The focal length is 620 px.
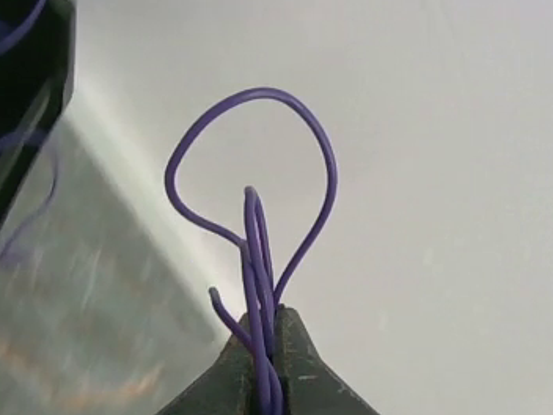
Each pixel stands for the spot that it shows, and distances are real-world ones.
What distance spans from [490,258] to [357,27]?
0.490 feet

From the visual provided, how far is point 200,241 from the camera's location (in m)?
0.419

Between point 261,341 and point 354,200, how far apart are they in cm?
24.0

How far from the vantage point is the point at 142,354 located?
1.189 ft

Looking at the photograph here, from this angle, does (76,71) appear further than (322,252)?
No

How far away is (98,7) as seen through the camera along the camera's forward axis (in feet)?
1.091

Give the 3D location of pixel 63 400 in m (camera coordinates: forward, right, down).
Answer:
(0.313, -0.111, 0.100)

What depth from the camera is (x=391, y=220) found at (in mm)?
353

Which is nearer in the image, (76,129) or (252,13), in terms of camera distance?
(252,13)

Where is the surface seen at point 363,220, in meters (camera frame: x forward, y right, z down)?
(0.361, 0.051, 0.008)

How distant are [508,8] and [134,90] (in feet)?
0.671

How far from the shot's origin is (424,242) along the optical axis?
1.160ft

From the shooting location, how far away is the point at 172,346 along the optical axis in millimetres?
383

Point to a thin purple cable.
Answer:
(253,168)

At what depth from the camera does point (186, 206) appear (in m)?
0.405

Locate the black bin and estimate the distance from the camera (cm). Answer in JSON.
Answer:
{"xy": [3, 63], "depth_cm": 28.7}

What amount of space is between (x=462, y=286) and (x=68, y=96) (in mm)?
243

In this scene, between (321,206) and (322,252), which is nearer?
(321,206)

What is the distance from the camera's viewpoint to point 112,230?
359 millimetres
